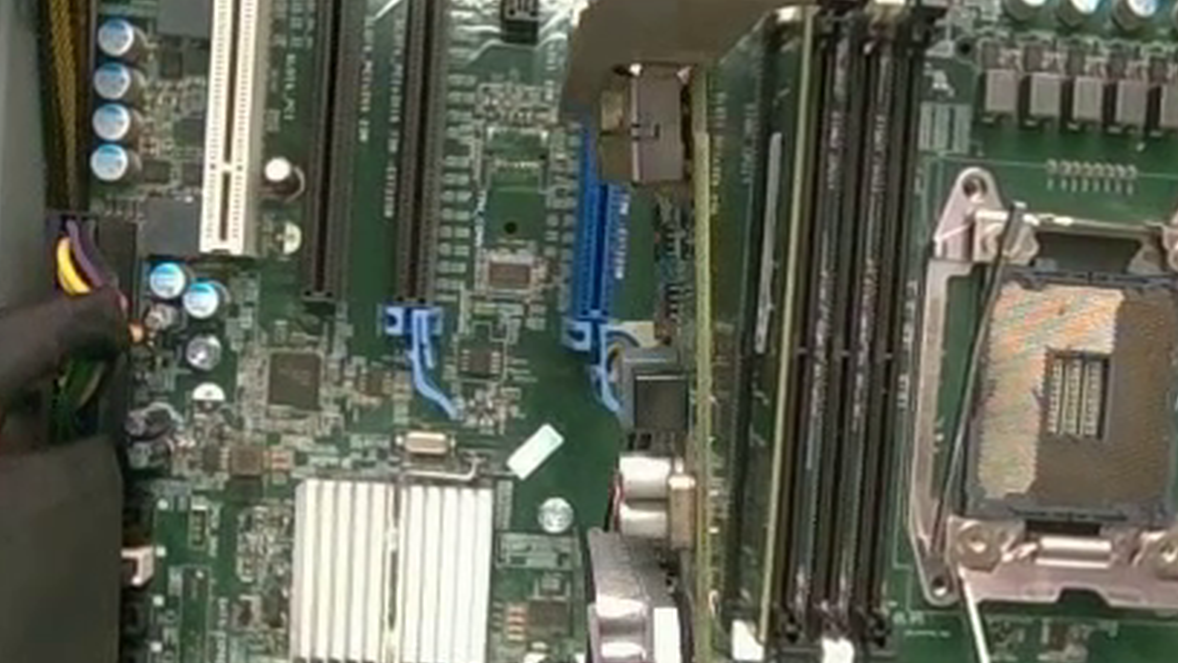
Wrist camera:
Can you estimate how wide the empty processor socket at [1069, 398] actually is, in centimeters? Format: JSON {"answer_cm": 4.8}
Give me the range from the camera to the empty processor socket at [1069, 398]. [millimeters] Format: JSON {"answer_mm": 270}
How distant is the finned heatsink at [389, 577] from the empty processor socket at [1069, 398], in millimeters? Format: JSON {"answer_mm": 165}
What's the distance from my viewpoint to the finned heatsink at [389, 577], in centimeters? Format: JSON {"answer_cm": 25.9}
